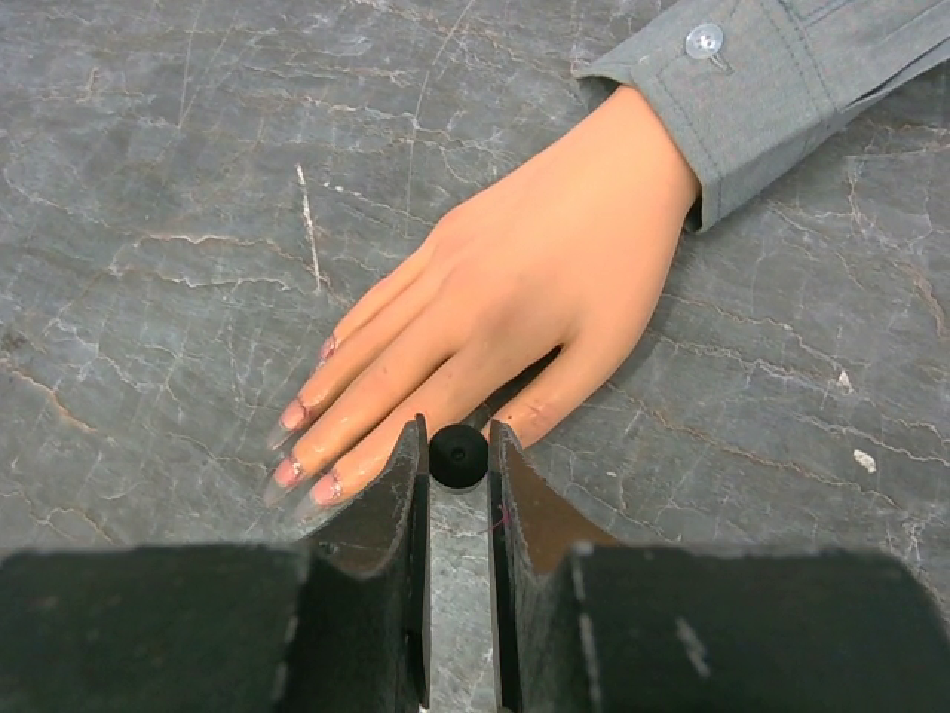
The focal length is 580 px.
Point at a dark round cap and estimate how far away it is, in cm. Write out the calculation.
Pixel: (460, 446)
Opposite edges: (458, 425), (458, 490)
Apparent size = 490 - 425 = 65 px
Actual size ≈ 1.5 cm
Depth = focal length × actual size / apparent size = 580 × 1.5 / 65 = 13.4 cm
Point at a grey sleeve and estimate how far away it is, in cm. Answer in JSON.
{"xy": [750, 82], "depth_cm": 18.3}
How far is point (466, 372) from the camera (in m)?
0.195
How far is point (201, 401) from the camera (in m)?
0.242
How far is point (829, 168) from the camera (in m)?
0.216
